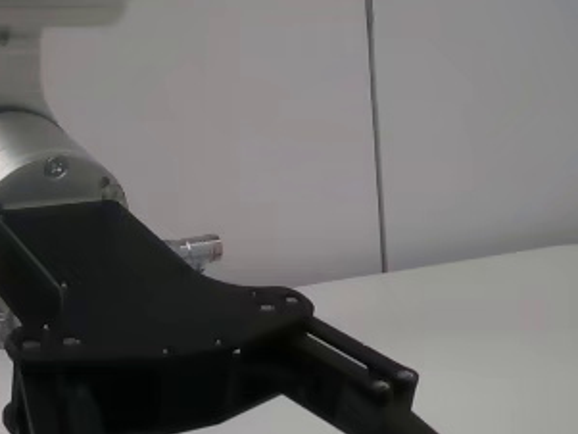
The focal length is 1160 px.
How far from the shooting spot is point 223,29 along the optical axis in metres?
0.774

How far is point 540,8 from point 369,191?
0.570 feet

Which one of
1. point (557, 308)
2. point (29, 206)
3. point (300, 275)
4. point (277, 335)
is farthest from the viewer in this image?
point (300, 275)

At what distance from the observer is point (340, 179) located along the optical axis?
0.820 metres

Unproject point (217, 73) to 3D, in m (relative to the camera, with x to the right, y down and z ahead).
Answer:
(-0.048, -0.097, 0.781)

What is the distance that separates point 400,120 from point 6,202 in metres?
0.463

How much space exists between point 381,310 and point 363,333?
0.136 feet

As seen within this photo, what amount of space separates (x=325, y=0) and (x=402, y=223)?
0.171 m

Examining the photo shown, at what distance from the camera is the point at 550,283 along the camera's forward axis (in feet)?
2.528

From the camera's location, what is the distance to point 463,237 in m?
0.854

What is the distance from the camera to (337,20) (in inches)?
31.06

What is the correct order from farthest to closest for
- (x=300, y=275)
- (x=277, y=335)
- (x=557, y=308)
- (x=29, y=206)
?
(x=300, y=275) → (x=557, y=308) → (x=29, y=206) → (x=277, y=335)

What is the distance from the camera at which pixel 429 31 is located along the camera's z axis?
80.6cm

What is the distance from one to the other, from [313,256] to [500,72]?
0.607 ft

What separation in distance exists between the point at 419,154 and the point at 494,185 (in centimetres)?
6.3

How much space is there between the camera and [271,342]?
1.133 ft

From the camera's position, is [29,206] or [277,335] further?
[29,206]

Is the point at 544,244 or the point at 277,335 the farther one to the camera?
the point at 544,244

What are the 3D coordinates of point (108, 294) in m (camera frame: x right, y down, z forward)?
(-0.054, 0.023, 0.348)

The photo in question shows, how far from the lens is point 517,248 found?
86.6cm

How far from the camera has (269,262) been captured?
2.708 ft

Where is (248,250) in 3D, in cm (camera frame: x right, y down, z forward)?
(-2.8, 2.4, 82.0)

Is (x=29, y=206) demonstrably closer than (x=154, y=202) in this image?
Yes
